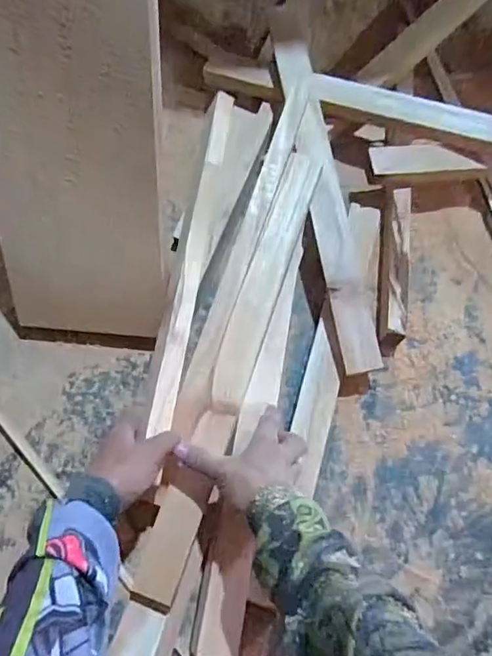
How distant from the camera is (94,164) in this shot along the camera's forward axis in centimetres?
53.4

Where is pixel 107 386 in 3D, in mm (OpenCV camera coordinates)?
(-178, 76, 658)

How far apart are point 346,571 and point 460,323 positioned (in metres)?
0.452

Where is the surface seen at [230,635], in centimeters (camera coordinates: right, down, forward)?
(-1.6, 32.3, 53.5)

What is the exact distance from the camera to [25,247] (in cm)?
58.7

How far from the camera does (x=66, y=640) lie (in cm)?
32.9

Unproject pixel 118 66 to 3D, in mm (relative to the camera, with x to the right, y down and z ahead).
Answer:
(-121, -247, 482)

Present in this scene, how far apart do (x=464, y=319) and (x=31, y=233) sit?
1.878ft

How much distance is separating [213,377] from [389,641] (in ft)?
1.080

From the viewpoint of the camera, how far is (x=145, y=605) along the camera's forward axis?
52.9 centimetres

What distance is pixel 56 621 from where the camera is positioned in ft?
1.096

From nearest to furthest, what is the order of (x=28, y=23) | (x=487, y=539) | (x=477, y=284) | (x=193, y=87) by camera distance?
(x=28, y=23) < (x=487, y=539) < (x=477, y=284) < (x=193, y=87)

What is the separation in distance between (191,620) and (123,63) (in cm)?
57.5

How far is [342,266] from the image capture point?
2.148 ft

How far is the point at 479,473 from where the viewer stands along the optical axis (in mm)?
631

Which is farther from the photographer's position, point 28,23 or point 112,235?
point 112,235

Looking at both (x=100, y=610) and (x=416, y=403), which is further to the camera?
(x=416, y=403)

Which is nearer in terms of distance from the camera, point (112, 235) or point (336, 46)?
point (112, 235)

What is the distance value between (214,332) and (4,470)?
11.93 inches

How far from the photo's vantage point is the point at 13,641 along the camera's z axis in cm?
31.1

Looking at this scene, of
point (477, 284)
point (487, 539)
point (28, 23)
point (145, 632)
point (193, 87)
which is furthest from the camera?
point (193, 87)

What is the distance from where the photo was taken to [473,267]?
2.431ft

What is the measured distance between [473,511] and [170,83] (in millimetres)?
763
